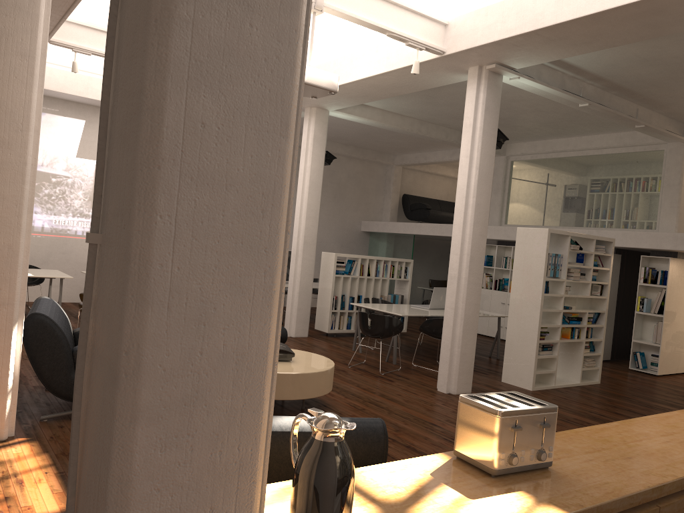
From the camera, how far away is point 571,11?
692 centimetres

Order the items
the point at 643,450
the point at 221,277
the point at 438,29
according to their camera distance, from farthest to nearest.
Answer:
1. the point at 438,29
2. the point at 643,450
3. the point at 221,277

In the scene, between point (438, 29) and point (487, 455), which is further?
point (438, 29)

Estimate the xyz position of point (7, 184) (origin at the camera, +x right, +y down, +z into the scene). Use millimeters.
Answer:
(-3025, -654, 5349)

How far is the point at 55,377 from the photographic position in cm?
606

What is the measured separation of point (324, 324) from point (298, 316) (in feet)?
2.46

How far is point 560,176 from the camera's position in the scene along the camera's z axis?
15.2 metres

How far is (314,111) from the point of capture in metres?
12.8

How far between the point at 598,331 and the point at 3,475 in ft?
32.1

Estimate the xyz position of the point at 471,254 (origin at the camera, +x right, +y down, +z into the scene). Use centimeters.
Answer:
(197, -3, 898)

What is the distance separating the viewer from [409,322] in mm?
17638

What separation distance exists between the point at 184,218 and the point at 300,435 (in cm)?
208

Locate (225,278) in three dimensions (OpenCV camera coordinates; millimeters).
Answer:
(-293, 55, 1490)

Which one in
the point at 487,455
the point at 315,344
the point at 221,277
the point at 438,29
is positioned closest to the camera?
the point at 221,277

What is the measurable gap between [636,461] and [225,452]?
7.73 feet

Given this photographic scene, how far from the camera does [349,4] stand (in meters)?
7.59

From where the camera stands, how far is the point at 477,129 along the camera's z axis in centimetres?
896

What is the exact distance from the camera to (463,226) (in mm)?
8990

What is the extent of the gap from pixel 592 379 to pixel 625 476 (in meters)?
9.08

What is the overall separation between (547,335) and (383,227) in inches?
370

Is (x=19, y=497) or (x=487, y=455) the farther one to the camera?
(x=19, y=497)

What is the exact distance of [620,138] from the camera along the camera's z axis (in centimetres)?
1378
